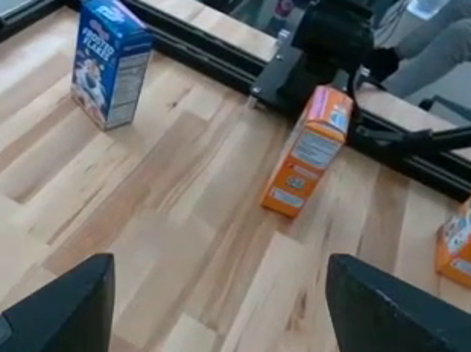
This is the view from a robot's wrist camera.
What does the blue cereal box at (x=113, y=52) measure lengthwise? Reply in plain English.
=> close to 0.136 meters
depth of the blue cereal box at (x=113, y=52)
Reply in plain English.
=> 0.496 meters from the camera.
